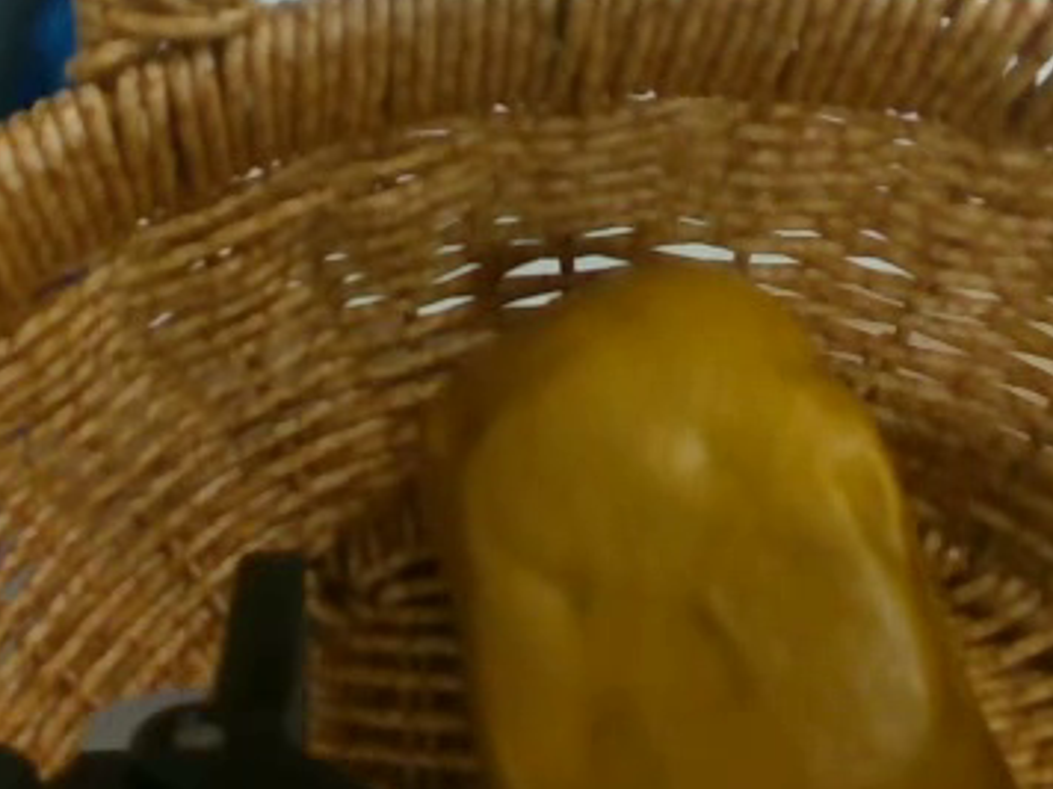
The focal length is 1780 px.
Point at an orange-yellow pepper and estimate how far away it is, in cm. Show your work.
Pixel: (711, 580)
Edges: (471, 709), (918, 539)
Span in pixels = sqrt((918 - 471)**2 + (709 - 539)**2) = 478 px
Actual span ~ 5.0 cm
Depth = focal length * actual span / span in pixels = 1780 * 5.0 / 478 = 18.6 cm
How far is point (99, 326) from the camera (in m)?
0.210
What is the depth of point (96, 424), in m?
0.218
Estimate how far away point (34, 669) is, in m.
0.227
